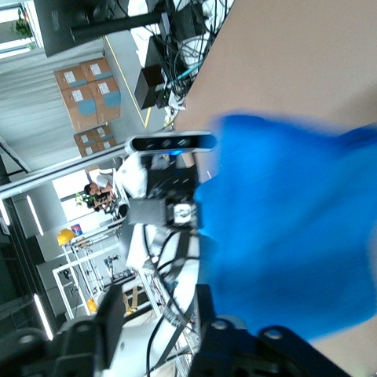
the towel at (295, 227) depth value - 21 cm
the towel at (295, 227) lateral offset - 9 cm to the right
